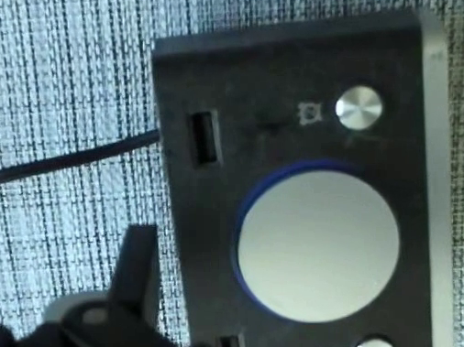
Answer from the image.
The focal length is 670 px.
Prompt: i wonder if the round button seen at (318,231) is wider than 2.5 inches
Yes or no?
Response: No

